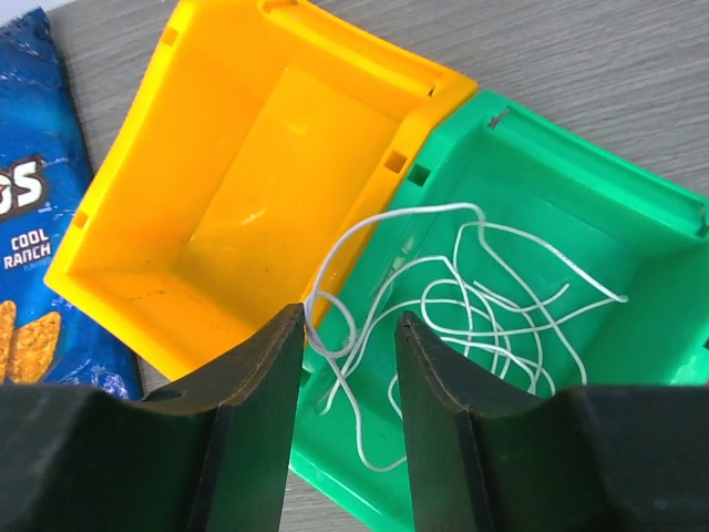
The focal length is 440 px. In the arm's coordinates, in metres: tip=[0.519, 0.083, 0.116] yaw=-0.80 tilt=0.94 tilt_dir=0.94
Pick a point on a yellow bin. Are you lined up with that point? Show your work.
Yellow bin: at (255, 188)
Spot straight below the gripper: (358, 315)
Error right in the picture ≈ -0.077 m
Error up in the picture ≈ 0.067 m
Picture right, in the arm's axes = (cos(yaw), sin(yaw)) = (cos(-0.80), sin(-0.80)) = (0.697, -0.717)
Picture up, in the arm's axes = (-sin(yaw), cos(yaw)) = (0.717, 0.697)
Move = error right × picture right + error up × picture up = -0.077 × (0.697, -0.717) + 0.067 × (0.717, 0.697) = (-0.006, 0.102) m
New position = tip + move = (0.519, 0.083) + (-0.006, 0.102) = (0.513, 0.185) m
Length of the move = √((-0.006)² + 0.102²) = 0.102 m
Lined up (within 0.02 m)? 0.102 ≥ 0.02, so no
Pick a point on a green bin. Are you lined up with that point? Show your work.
Green bin: at (653, 323)
Spot straight below the gripper: (358, 315)
Error right in the picture ≈ 0.111 m
Error up in the picture ≈ -0.003 m
Picture right, in the arm's axes = (cos(yaw), sin(yaw)) = (cos(-0.80), sin(-0.80)) = (0.697, -0.717)
Picture up, in the arm's axes = (-sin(yaw), cos(yaw)) = (0.717, 0.697)
Move = error right × picture right + error up × picture up = 0.111 × (0.697, -0.717) + (-0.003) × (0.717, 0.697) = (0.075, -0.082) m
New position = tip + move = (0.519, 0.083) + (0.075, -0.082) = (0.594, 0.001) m
Length of the move = √(0.075² + (-0.082)²) = 0.111 m
Lined up (within 0.02 m)? 0.111 ≥ 0.02, so no
